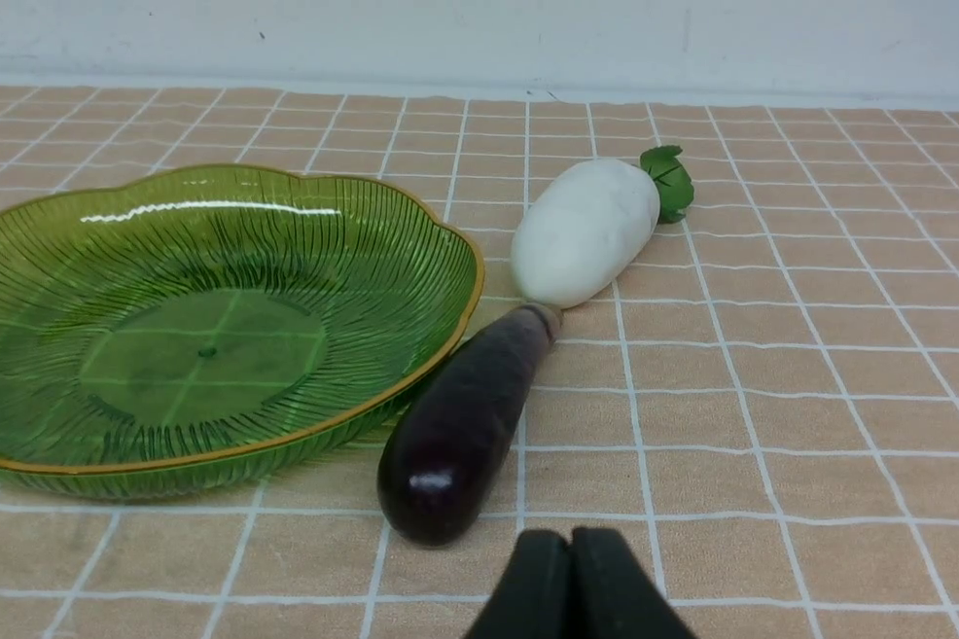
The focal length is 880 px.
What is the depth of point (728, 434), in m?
0.365
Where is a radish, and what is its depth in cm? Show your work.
Pixel: (586, 231)
Opposite edges: (560, 174), (635, 258)
Apparent size = sqrt((635 - 560)^2 + (258 - 174)^2) = 113 px
True size: about 5.8 cm
Distance = focal length * true size / apparent size = 880 * 5.8 / 113 = 45.2 cm
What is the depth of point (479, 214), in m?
0.532
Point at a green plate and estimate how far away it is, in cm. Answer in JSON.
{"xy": [183, 321], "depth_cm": 41.9}
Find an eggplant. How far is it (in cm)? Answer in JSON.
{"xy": [469, 419], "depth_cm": 30.4}
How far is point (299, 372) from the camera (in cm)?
39.0
